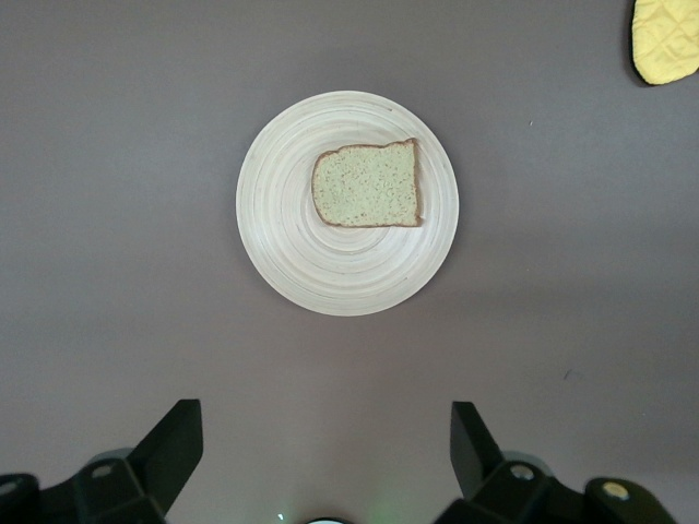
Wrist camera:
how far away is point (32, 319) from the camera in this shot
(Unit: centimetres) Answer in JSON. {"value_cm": 65.5}
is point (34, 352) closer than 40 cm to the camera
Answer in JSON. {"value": false}
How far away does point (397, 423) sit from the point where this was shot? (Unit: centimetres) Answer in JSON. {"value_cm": 66.6}
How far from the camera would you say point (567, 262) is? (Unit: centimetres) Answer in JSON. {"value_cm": 61.1}
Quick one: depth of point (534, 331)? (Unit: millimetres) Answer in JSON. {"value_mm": 632}
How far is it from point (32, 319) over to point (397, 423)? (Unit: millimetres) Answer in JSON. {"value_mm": 594}
